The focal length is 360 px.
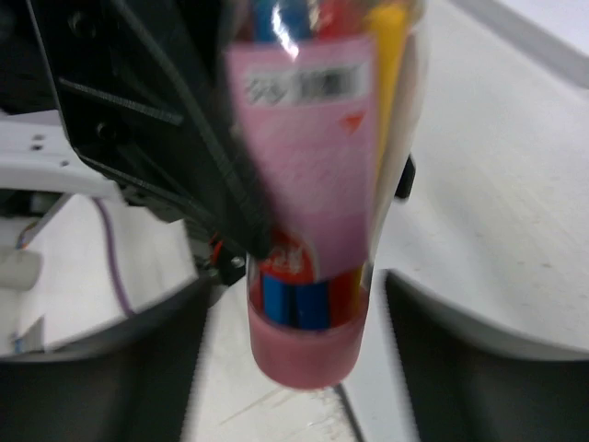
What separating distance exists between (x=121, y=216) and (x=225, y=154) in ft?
1.921

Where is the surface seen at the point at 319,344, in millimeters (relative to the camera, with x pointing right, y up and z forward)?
(6, -36, 112)

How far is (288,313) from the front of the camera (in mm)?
106

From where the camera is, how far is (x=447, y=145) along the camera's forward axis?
32.3cm

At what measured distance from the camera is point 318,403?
31.5cm

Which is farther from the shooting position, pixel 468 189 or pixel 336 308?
pixel 468 189

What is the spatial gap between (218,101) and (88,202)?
0.710m

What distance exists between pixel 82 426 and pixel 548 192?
0.310 m

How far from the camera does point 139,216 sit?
22.24 inches

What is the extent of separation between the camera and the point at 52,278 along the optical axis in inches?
26.65

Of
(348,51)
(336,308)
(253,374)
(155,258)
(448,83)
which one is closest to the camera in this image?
(348,51)

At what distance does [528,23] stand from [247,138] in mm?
313

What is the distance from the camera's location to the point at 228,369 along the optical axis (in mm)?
381

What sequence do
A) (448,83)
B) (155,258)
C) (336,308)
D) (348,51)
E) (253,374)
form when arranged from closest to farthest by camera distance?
(348,51)
(336,308)
(448,83)
(253,374)
(155,258)

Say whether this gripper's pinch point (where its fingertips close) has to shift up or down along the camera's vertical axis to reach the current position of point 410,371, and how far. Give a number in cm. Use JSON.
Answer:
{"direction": "down", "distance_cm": 2.0}

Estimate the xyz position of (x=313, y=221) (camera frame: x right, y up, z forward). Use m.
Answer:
(0.003, 0.001, 0.088)

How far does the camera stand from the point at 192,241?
1.560 feet

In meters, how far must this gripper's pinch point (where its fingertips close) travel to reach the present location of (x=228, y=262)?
0.276

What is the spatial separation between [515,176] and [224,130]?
0.276 metres

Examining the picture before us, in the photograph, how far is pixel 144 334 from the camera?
84 mm

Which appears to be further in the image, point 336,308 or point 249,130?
point 336,308

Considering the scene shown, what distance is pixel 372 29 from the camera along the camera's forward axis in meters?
0.073

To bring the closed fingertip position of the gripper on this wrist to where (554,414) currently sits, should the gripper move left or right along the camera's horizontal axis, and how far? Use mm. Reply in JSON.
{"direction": "right", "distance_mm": 33}

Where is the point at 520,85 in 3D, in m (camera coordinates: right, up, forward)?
(0.184, 0.119, 0.302)

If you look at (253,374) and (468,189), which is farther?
(253,374)

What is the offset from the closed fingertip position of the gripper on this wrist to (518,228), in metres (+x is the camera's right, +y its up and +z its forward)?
(0.166, 0.016, 0.123)

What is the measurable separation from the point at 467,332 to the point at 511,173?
249 millimetres
